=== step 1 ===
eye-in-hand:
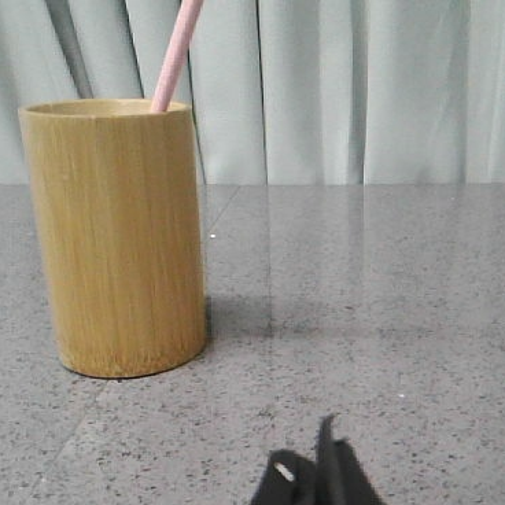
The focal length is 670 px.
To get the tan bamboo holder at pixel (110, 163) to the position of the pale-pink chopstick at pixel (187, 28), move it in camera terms 3.7 centimeters to the right, 5.6 centimeters up and 1.1 centimeters back.
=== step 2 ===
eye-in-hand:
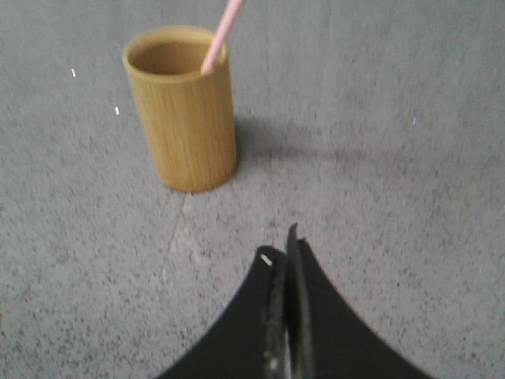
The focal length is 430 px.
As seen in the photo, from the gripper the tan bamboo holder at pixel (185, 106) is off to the left.
